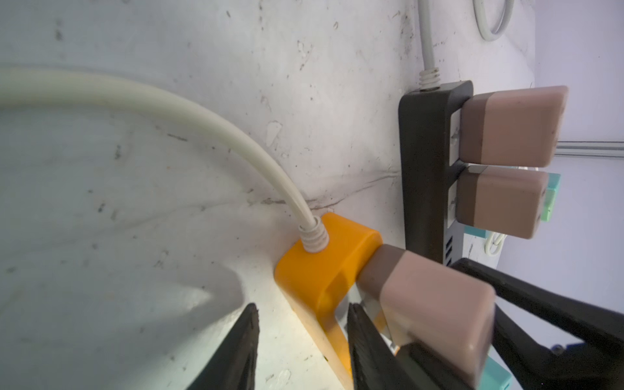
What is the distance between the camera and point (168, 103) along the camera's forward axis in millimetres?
70

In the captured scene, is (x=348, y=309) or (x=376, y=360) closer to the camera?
(x=376, y=360)

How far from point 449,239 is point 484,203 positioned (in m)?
0.038

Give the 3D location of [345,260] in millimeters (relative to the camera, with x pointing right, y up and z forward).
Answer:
(17, -28, 96)

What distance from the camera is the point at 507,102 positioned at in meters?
0.130

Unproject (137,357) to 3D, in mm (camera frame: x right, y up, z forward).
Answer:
(-60, -55, 78)

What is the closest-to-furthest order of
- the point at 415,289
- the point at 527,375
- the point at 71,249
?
the point at 71,249 → the point at 415,289 → the point at 527,375

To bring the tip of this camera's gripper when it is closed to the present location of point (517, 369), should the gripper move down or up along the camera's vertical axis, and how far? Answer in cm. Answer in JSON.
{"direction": "down", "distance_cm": 3.6}

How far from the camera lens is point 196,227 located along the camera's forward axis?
8.3 cm

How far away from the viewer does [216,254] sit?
90 millimetres

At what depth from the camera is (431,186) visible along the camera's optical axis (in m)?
0.160

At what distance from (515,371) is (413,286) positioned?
0.093 metres

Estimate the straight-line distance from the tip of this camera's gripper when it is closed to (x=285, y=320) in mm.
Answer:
33

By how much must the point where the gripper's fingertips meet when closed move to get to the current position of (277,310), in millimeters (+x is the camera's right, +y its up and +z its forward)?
(-15, -8, 21)

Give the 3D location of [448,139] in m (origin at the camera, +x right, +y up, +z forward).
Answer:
(0.094, 0.032, 0.145)

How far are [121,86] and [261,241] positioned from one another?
0.071m

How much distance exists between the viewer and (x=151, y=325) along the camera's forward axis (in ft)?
0.260

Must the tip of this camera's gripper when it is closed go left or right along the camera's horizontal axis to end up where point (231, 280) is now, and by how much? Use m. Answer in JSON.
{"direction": "left", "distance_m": 0.032}

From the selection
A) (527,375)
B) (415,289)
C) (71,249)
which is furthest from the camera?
(527,375)

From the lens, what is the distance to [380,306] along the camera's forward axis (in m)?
0.092

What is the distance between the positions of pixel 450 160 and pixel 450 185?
0.019 metres

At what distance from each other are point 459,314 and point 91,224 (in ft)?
0.390

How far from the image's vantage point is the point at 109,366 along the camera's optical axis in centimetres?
7.3

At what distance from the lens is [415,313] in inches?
3.15

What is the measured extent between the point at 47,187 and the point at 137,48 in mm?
43

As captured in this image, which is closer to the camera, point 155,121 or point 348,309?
point 155,121
